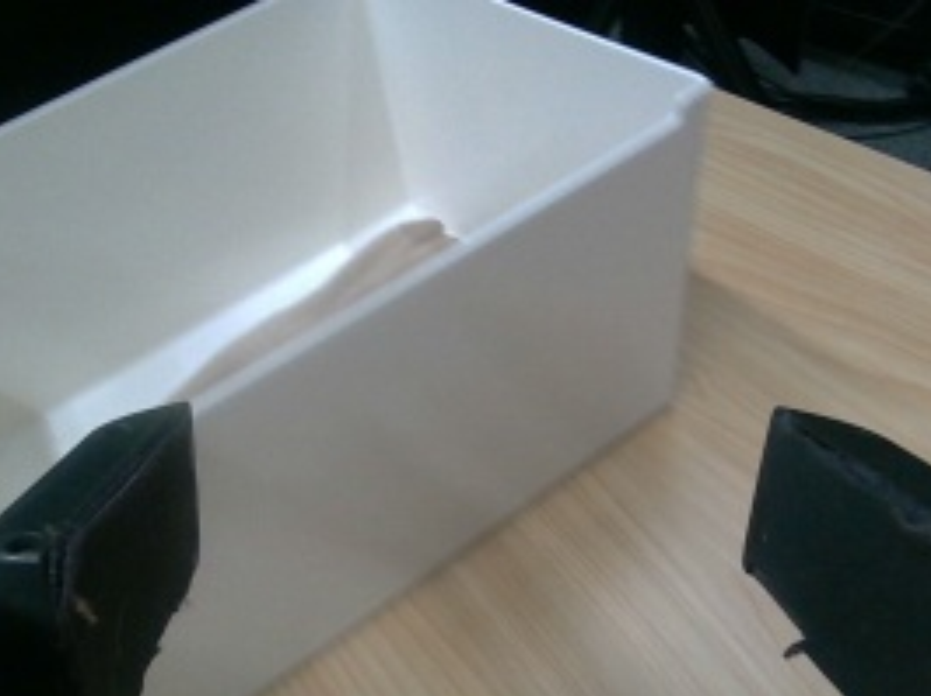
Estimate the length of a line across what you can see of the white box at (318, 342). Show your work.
True size ≈ 25.3 cm
Edges: (177, 46), (426, 567)
Size in pixels = √((426 - 177)² + (567 - 46)²) = 577 px
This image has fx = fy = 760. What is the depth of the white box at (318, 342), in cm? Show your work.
Depth = focal length · true size / size in pixels = 760 · 25.3 / 577 = 33.3 cm
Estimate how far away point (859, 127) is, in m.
1.375
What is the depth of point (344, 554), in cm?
26.3
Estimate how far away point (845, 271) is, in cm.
36.3
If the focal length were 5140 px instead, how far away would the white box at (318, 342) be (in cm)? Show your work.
Depth = focal length · true size / size in pixels = 5140 · 25.3 / 577 = 225.4 cm
